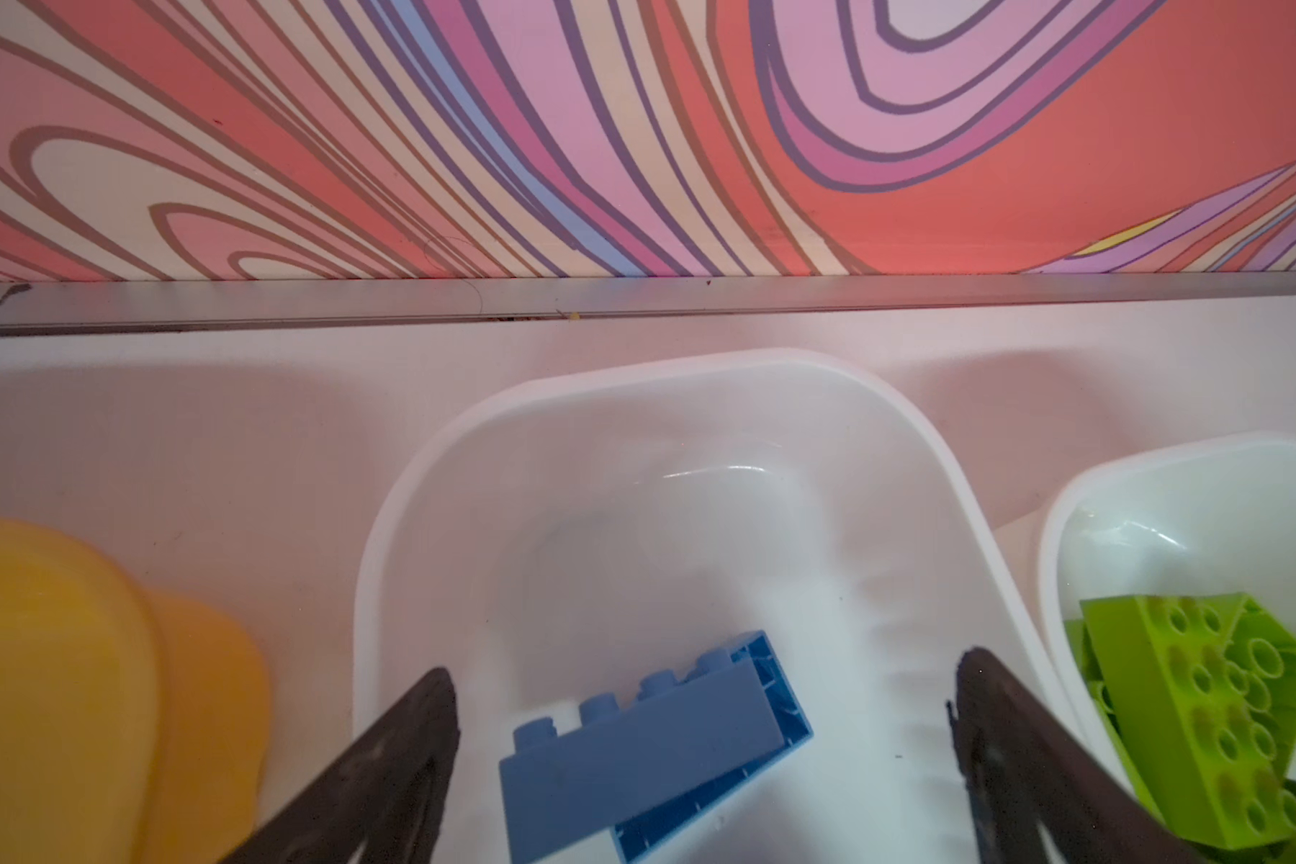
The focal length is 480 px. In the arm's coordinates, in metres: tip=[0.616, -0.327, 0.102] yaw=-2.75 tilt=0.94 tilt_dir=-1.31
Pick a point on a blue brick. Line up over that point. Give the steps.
Blue brick: pixel (644, 754)
Where the gripper would land: (638, 698)
Offset right in the image ≈ 0.001 m
Offset up in the image ≈ -0.011 m
Image right, in the arm's axes = (cos(yaw), sin(yaw)) = (cos(-2.75), sin(-2.75)) = (-0.924, -0.382)
Image up, in the arm's axes = (-sin(yaw), cos(yaw)) = (0.382, -0.924)
Move = offset right × image right + offset up × image up = 0.001 × (-0.924, -0.382) + (-0.011) × (0.382, -0.924) = (-0.005, 0.010) m
Goal = tip + move = (0.616, -0.327) + (-0.005, 0.010) = (0.611, -0.317) m
Length of the move = √((-0.005)² + 0.010²) = 0.011 m
Lined up before moving (within 0.02 m)? 0.011 < 0.02, so yes
